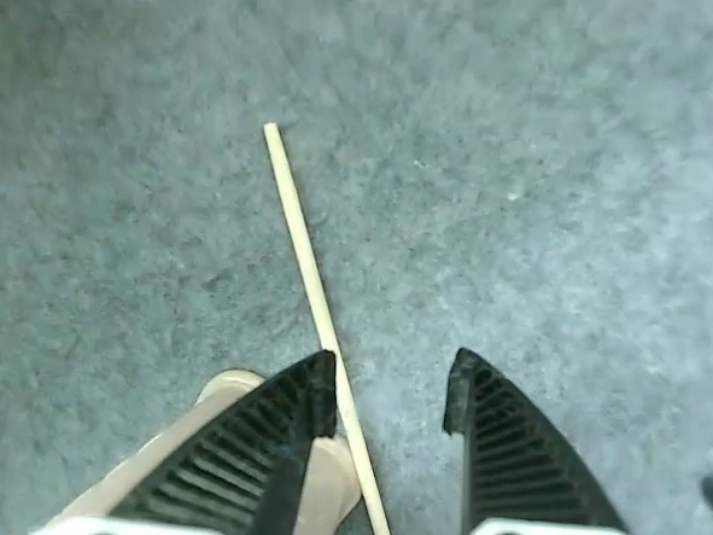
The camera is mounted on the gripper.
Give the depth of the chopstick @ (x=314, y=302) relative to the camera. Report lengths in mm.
193 mm
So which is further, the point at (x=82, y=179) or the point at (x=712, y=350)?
the point at (x=82, y=179)
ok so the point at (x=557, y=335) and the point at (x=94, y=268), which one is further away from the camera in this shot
the point at (x=94, y=268)
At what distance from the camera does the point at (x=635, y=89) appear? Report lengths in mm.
154 mm
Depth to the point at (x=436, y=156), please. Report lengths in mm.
174 mm
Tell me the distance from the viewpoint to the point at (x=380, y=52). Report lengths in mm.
173 mm
